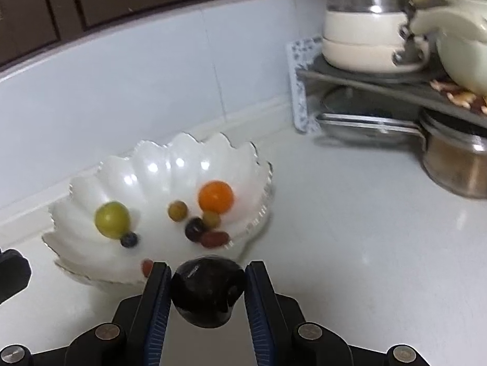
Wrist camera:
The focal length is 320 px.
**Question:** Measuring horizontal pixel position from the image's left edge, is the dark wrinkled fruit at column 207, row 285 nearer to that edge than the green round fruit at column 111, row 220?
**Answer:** No

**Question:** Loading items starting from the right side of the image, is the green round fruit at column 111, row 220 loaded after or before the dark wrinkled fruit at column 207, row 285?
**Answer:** After

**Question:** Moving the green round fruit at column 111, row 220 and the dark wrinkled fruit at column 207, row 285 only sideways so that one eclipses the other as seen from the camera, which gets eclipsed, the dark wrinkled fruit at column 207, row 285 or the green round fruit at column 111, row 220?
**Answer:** The green round fruit

